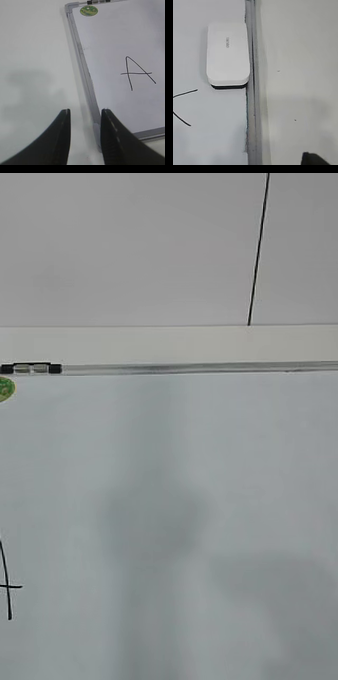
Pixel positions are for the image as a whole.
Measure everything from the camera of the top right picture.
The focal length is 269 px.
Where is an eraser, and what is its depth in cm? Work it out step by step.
Location: (228, 53)
Edge pixels: (206, 54), (248, 52)
Size in the image = sqrt((248 - 206)^2 + (54 - 52)^2) = 42 px
True size: about 6.1 cm
Distance from the camera = focal length * true size / size in the image = 269 * 6.1 / 42 = 39.1 cm
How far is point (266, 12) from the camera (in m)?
0.51
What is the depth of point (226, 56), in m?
0.39
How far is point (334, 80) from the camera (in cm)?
41.1
